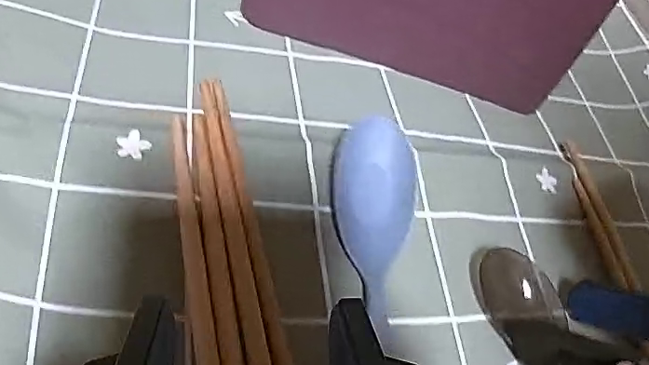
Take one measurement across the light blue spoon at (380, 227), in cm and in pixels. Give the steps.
Physical size ~ 2.8 cm
Edges: (335, 227), (410, 227)
Size in pixels = 410 - 335 = 75 px
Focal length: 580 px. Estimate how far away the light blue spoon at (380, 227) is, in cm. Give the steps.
Depth = focal length * physical size / size in pixels = 580 * 2.8 / 75 = 21.7 cm
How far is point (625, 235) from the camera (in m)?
0.249
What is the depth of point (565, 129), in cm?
29.6
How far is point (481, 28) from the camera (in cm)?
26.1
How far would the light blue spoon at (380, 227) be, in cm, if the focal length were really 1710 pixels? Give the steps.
Depth = focal length * physical size / size in pixels = 1710 * 2.8 / 75 = 63.8 cm
